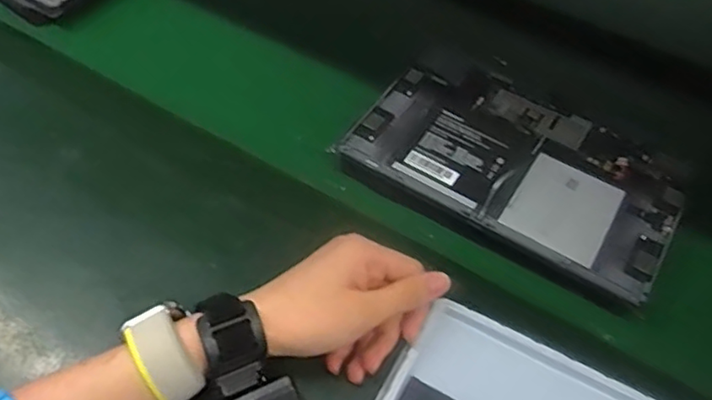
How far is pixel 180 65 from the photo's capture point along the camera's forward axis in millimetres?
568

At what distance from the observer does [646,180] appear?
48.4 cm

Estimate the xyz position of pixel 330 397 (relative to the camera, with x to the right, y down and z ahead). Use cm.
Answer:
(-1.6, 12.6, 39.1)

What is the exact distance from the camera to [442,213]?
46.7 cm

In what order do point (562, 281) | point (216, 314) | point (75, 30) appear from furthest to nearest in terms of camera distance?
point (75, 30) → point (562, 281) → point (216, 314)

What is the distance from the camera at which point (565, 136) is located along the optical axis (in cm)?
50.9

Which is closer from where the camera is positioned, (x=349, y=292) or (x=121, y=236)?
(x=349, y=292)

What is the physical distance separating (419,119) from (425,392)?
230 millimetres

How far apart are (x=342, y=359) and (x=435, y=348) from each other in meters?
0.062

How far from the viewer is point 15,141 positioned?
0.506 m

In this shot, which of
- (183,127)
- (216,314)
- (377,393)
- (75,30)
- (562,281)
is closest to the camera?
(216,314)

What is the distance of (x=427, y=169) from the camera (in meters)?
0.482

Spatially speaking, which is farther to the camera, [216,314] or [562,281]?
[562,281]

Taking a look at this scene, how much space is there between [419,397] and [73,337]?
23.5cm

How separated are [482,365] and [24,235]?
345mm

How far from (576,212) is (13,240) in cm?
42.1

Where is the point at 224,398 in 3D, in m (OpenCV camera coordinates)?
(-0.076, 0.115, 0.354)

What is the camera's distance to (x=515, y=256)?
44.9 centimetres

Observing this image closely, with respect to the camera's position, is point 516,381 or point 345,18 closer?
point 516,381

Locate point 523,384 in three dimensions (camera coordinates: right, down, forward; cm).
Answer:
(10.6, 11.7, 38.8)

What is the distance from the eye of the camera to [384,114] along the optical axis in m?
0.515

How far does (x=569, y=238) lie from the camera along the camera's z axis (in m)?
0.449

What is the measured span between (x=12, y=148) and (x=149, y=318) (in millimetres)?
247
